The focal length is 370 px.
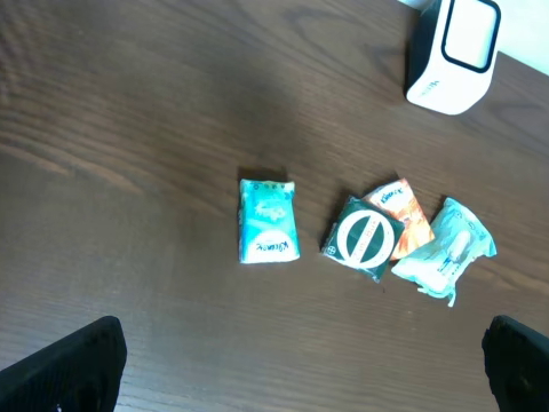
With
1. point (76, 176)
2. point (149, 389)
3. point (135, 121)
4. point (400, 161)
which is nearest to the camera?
point (149, 389)

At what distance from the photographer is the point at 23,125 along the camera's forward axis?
32.8 centimetres

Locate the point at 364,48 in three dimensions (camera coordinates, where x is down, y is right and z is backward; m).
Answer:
(-0.195, 0.112, -0.452)

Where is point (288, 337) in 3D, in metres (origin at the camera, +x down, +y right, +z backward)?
(0.123, 0.014, -0.349)

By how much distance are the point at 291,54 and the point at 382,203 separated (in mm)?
197

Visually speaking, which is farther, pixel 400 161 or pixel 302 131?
pixel 400 161

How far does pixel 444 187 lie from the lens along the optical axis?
1.444 ft

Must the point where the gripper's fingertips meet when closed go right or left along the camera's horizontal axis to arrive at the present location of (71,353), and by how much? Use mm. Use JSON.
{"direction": "left", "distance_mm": 48}

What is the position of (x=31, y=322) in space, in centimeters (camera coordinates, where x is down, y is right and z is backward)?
(8.9, -18.6, -29.8)

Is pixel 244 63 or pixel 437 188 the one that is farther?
pixel 437 188

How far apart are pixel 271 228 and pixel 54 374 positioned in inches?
10.31

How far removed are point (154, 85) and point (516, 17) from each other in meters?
0.472

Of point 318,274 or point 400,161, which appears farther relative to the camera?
point 400,161

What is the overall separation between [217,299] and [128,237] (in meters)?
0.095

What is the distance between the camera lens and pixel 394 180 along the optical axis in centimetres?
42.2

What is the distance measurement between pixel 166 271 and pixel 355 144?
240 millimetres

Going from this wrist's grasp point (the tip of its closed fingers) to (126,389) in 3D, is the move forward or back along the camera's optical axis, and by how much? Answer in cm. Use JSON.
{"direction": "forward", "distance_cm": 21.0}

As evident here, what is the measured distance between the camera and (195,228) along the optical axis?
13.69 inches

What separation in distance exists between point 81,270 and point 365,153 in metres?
0.303

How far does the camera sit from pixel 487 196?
45.7 centimetres

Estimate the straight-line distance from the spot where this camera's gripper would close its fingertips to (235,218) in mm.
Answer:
270

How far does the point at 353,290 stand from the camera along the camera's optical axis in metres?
0.378

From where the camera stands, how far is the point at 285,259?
13.21 inches

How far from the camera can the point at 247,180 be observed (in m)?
0.341

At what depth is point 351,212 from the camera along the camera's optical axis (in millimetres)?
352

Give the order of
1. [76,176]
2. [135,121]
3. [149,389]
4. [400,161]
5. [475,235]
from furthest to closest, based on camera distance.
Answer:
[400,161]
[475,235]
[135,121]
[76,176]
[149,389]

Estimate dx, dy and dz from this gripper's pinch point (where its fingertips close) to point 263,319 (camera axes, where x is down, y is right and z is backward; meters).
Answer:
(0.072, -0.016, -0.252)
